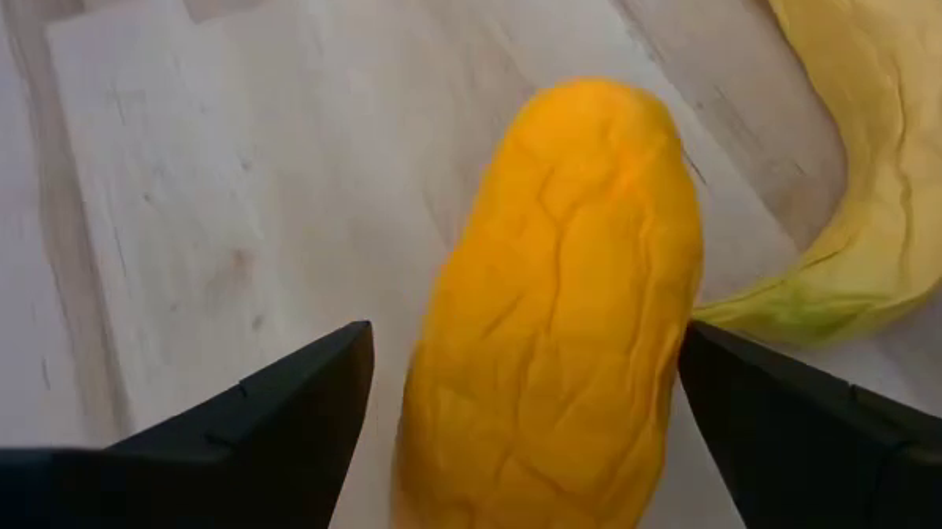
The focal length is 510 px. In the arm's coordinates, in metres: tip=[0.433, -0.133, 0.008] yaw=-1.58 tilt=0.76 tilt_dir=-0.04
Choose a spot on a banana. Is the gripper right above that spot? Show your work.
Banana: at (882, 35)
Going straight down, the gripper lands at: (530, 339)
Error right in the image ≈ 0.096 m
Error up in the image ≈ 0.080 m
Image right, in the arm's axes = (cos(yaw), sin(yaw)) = (cos(-1.58), sin(-1.58)) = (-0.009, -1.000)
Image up, in the arm's axes = (-sin(yaw), cos(yaw)) = (1.000, -0.009)
Move = error right * image right + error up * image up = 0.096 * (-0.009, -1.000) + 0.080 * (1.000, -0.009) = (0.079, -0.097) m
Target = tip + move = (0.433, -0.133) + (0.079, -0.097) = (0.512, -0.230) m
Length of the move = sqrt(0.079^2 + (-0.097)^2) = 0.125 m
Lined up (within 0.02 m)? 0.125 >= 0.02, so no
